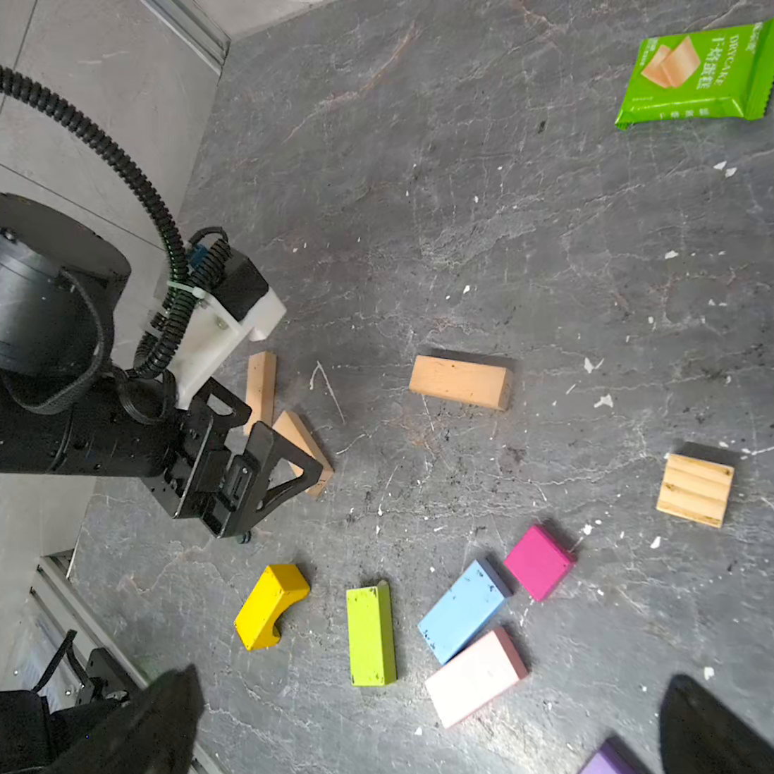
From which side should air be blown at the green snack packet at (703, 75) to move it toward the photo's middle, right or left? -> right
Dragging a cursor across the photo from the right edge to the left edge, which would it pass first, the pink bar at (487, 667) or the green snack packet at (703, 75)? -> the green snack packet
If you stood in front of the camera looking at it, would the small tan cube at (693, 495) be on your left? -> yes
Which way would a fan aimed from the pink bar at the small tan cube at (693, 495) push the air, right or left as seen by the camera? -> right
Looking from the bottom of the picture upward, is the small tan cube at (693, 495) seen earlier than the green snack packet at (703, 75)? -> yes
